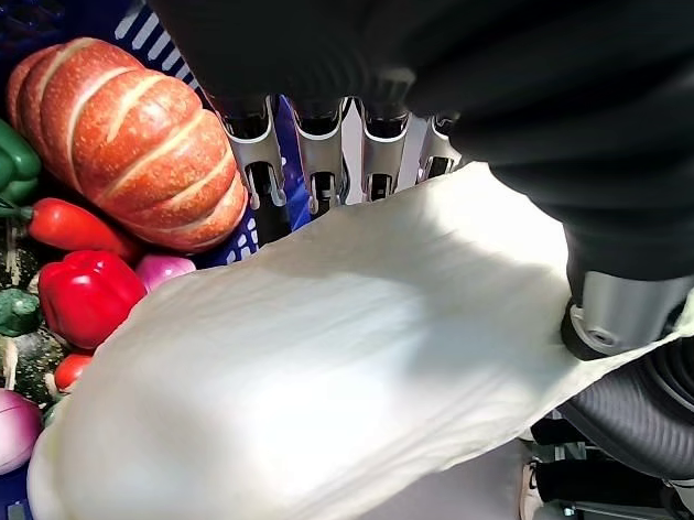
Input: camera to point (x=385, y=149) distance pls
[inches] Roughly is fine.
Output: 5
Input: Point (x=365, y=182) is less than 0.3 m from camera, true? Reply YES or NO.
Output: YES.
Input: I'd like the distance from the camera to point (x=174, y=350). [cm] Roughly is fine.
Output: 10
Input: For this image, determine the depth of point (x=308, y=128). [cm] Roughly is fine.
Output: 11
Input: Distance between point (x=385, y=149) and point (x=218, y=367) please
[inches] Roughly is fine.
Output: 3
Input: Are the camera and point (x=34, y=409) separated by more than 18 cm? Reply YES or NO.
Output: YES.
